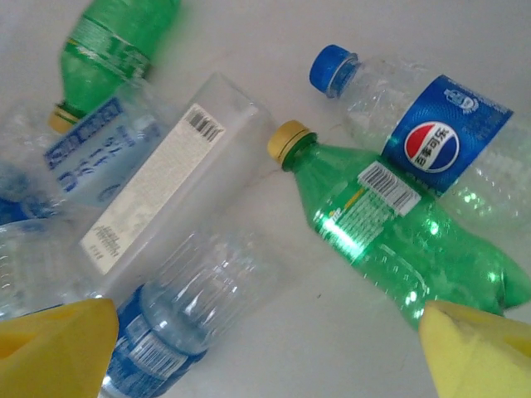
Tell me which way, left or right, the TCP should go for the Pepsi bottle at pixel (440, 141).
right
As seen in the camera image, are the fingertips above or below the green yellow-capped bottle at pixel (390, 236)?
below
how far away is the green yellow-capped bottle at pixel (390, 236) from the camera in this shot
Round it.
approx. 16 cm
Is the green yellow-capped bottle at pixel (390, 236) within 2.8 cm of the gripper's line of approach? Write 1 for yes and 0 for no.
0
